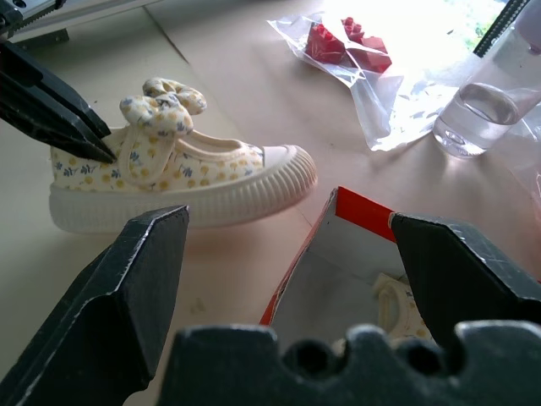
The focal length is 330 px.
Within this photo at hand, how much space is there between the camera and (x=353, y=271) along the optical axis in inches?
9.40

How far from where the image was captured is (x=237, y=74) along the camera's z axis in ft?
1.215

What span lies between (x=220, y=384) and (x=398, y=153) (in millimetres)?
340

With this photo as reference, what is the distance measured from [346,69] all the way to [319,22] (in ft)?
0.217

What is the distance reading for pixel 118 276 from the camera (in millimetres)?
59

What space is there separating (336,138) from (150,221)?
0.289m

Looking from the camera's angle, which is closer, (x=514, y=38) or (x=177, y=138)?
(x=177, y=138)

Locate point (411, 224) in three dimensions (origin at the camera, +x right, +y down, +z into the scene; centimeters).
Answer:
(3.9, 0.6, 8.9)

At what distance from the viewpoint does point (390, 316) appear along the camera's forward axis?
0.700 feet

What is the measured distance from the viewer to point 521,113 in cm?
29.5

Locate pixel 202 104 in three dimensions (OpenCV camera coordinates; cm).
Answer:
(-4.3, -6.6, 22.4)

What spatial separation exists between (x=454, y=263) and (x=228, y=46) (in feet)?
1.288

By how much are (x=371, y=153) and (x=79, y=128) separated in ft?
0.849

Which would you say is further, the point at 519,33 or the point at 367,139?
the point at 367,139

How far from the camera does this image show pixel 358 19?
45.3 cm

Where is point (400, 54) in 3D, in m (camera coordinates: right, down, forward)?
(0.167, -0.186, 0.414)

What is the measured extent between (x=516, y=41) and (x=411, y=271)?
0.903ft

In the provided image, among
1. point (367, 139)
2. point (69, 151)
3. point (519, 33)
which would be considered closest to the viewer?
point (69, 151)

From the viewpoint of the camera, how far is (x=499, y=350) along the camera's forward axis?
0.048 meters

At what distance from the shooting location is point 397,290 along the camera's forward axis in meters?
0.216

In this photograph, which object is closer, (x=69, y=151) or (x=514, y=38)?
(x=69, y=151)

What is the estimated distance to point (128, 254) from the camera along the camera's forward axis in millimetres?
64

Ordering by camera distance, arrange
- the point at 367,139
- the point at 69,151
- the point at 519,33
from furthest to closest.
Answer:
the point at 367,139
the point at 519,33
the point at 69,151
